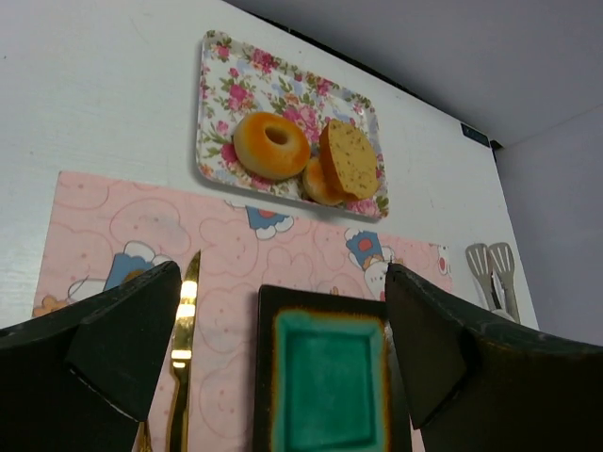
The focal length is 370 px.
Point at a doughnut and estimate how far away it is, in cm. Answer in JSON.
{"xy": [271, 145], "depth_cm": 42.4}
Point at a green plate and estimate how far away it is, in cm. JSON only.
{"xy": [325, 381], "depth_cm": 40.7}
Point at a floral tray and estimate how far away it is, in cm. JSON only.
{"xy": [215, 100], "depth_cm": 44.8}
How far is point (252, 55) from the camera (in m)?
0.497
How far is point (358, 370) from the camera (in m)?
0.435
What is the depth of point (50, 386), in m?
0.071
